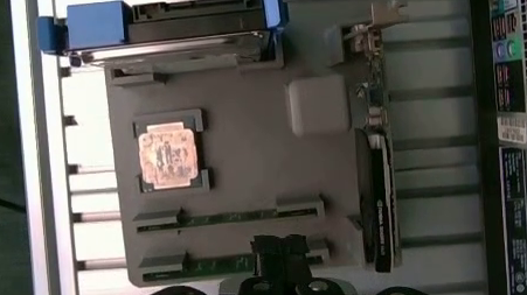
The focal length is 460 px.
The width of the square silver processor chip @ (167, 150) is 4 centimeters.
